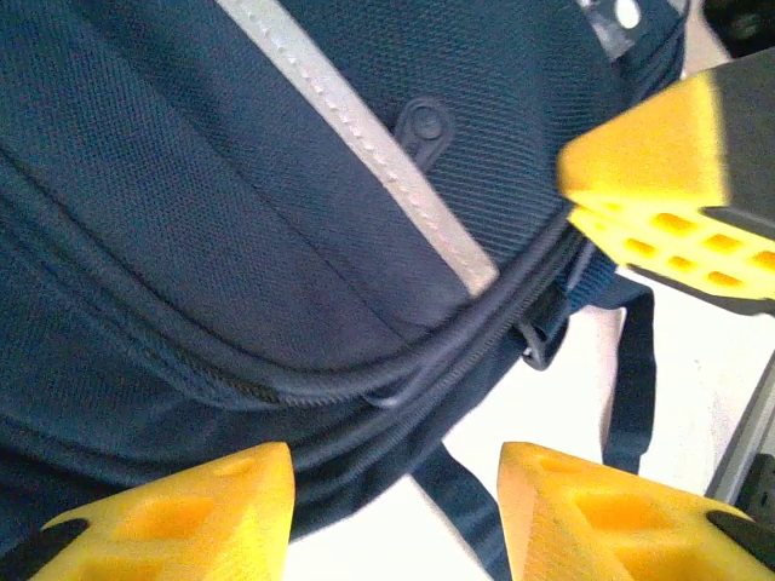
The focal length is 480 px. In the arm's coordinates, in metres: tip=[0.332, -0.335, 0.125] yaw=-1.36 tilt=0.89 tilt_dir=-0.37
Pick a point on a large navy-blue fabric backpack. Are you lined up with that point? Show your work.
Large navy-blue fabric backpack: pixel (283, 224)
Where the gripper would land if it went straight down: (317, 450)
Gap right in the image ≈ -0.020 m
Gap up in the image ≈ 0.052 m
Image right, in the arm's axes = (cos(yaw), sin(yaw)) = (cos(-1.36), sin(-1.36)) = (0.209, -0.978)
Image up, in the arm's axes = (-sin(yaw), cos(yaw)) = (0.978, 0.209)
Move = gap right · image right + gap up · image up = -0.020 · (0.209, -0.978) + 0.052 · (0.978, 0.209) = (0.047, 0.030) m
Goal = tip + move = (0.332, -0.335) + (0.047, 0.030) = (0.379, -0.305) m
Distance to move = √(0.047² + 0.030²) = 0.056 m
Lined up (within 0.02 m)? 0.056 ≥ 0.02, so no
